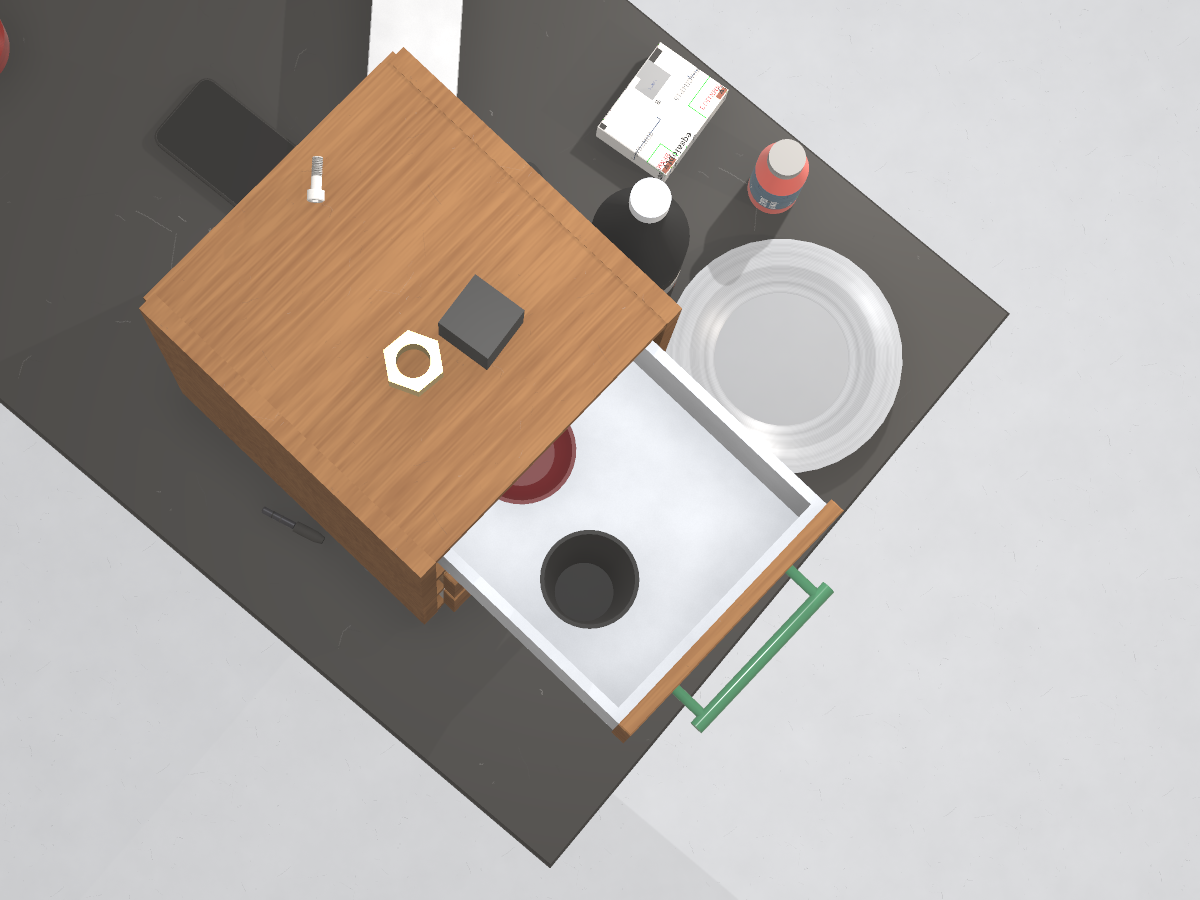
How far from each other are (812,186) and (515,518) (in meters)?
0.46

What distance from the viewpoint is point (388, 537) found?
1991mm

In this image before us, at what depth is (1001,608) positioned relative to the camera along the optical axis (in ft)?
10.57

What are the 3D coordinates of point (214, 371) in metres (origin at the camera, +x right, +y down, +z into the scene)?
(-0.270, -0.055, 2.003)

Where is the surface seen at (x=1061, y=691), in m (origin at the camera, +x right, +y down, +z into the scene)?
(0.518, 0.271, 3.210)

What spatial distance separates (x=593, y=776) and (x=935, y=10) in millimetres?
1343

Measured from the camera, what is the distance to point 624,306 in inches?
79.76

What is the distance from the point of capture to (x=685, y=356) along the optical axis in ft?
7.71

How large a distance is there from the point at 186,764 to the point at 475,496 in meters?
1.25

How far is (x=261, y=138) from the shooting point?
2.37 m

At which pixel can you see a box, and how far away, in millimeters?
(661, 112), 2365 millimeters

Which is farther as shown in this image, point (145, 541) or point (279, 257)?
point (145, 541)

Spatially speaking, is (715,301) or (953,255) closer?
(715,301)

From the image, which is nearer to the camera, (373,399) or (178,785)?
(373,399)

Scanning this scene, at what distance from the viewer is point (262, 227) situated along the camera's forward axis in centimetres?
202.1

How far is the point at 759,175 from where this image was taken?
231.6 cm

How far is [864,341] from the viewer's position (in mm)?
2363

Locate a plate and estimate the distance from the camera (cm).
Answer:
(792, 348), 236.5 cm

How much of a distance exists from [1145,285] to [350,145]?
1.49 meters
